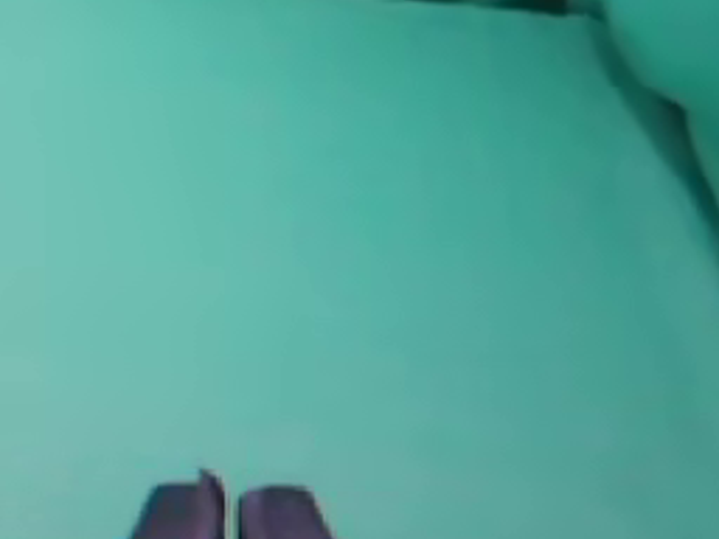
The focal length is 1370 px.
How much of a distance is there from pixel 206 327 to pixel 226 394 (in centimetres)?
3.6

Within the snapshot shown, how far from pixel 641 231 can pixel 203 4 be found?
263 millimetres

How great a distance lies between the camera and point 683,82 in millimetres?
615

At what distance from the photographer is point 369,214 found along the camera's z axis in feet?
1.79

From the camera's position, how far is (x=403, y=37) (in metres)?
0.69

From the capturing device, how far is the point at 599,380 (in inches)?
18.78

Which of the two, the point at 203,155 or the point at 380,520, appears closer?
the point at 380,520

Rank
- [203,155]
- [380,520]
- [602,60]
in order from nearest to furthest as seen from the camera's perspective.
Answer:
1. [380,520]
2. [203,155]
3. [602,60]

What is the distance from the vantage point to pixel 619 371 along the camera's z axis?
0.48 m

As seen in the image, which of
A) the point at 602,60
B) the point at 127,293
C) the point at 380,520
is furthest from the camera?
the point at 602,60

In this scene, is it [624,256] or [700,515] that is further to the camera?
[624,256]

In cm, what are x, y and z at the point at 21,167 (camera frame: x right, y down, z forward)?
(-13.5, -4.1, 54.1)

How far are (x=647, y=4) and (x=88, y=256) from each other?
31.3cm

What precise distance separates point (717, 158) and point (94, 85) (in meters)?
0.27

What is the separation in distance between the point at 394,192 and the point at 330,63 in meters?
0.12

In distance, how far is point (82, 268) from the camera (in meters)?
0.49

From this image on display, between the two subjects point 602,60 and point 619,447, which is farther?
point 602,60

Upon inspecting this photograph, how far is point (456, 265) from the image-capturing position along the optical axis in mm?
524

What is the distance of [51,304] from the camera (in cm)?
46.9

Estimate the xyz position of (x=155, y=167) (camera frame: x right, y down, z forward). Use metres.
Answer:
(-0.083, -0.042, 0.555)

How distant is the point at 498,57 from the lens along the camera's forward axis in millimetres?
682

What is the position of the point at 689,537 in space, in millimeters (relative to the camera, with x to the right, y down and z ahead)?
(95, 77, 420)

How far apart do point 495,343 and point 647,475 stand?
2.81 inches
